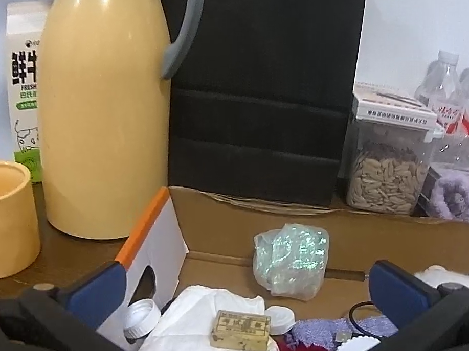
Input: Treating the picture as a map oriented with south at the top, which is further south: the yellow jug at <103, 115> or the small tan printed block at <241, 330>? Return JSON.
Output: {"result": "the yellow jug"}
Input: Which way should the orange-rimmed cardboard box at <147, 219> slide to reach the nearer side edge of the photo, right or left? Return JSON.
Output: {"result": "left"}
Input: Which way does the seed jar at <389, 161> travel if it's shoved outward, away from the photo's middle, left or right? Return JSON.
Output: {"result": "right"}
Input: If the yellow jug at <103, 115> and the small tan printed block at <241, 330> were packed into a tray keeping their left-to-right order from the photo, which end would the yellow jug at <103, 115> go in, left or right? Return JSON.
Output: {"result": "left"}
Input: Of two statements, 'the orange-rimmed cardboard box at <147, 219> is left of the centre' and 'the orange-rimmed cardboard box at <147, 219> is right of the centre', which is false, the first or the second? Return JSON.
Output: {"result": "the second"}
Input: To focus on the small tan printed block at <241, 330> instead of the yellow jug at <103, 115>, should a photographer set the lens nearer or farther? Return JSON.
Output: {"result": "nearer"}
